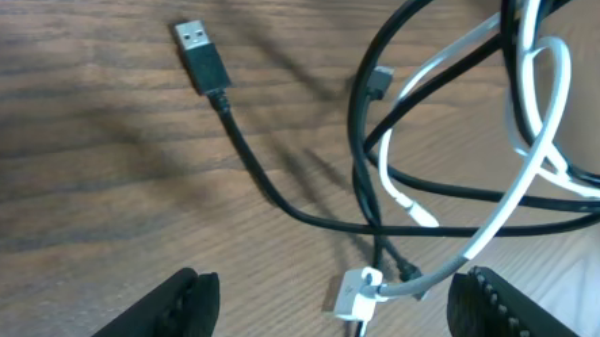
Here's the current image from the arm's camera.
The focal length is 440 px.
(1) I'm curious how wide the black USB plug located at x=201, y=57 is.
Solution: approx. 0.6 inches
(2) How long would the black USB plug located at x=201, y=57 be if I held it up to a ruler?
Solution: approx. 1.4 inches
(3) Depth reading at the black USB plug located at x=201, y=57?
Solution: approx. 7.9 inches
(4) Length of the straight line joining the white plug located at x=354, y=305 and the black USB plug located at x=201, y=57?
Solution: approx. 5.3 inches
